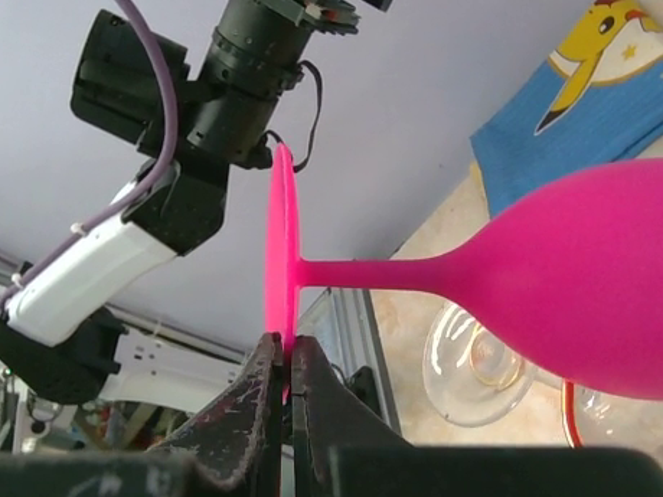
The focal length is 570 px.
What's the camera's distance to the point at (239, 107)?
36.8 centimeters

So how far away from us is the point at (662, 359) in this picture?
14.8 centimeters

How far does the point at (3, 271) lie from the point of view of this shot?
84.8 centimeters

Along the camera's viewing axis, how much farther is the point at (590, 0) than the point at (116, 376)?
14.0 centimeters

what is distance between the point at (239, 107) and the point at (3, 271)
66.9 centimeters

